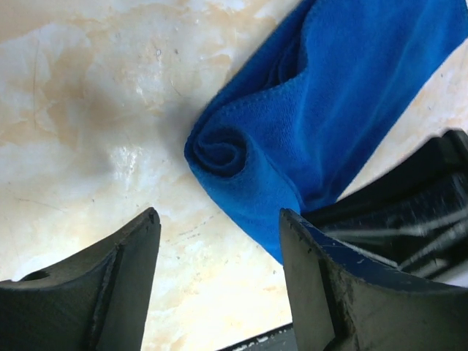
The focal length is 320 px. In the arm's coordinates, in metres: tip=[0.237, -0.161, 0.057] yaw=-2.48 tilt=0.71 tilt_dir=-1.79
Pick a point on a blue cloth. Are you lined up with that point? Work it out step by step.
Blue cloth: pixel (294, 124)
Going straight down, the gripper lands at: (173, 178)
Gap right in the picture ≈ 0.069 m
Gap up in the picture ≈ 0.027 m
Picture right, in the arm's axes = (cos(yaw), sin(yaw)) = (cos(-2.48), sin(-2.48)) = (-0.789, -0.614)
Picture up, in the arm's axes = (-sin(yaw), cos(yaw)) = (0.614, -0.789)
Move = gap right × picture right + gap up × picture up = 0.069 × (-0.789, -0.614) + 0.027 × (0.614, -0.789) = (-0.038, -0.064) m
Goal = tip + move = (0.237, -0.161) + (-0.038, -0.064) = (0.199, -0.225) m
Length of the move = √((-0.038)² + (-0.064)²) = 0.074 m
Lined up (within 0.02 m)? 0.074 ≥ 0.02, so no
